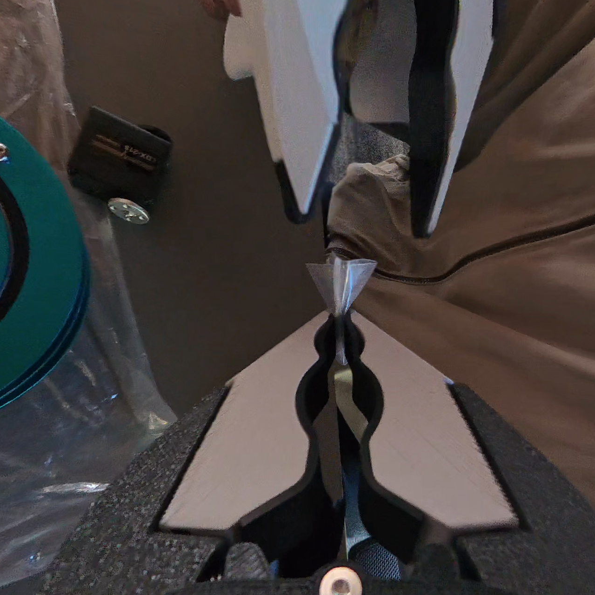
Query: closest to cam between pixel column 109, row 225 and pixel column 543, row 75?
1. pixel column 109, row 225 2. pixel column 543, row 75
Result: 1
Query: Depth to pixel column 479, row 366, please.
1. 26.7 cm 2. 17.8 cm
Result: 1
Query: Would you say pixel column 410, row 268 or pixel column 212, row 90 is farther from the camera?
1. pixel column 410, row 268 2. pixel column 212, row 90
Result: 1
